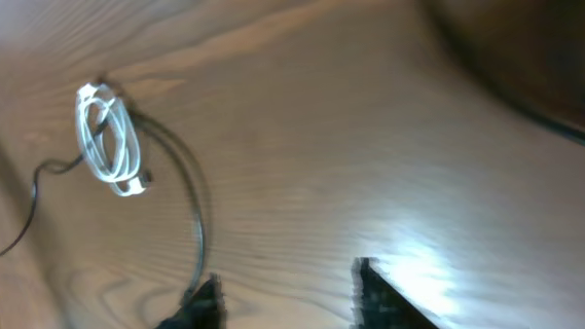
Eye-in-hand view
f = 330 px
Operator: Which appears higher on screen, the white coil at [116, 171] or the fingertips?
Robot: The white coil at [116, 171]
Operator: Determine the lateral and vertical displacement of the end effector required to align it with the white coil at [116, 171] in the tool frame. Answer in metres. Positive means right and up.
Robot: [-0.165, -0.056]
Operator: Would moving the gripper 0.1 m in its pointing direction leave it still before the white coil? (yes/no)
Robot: Yes
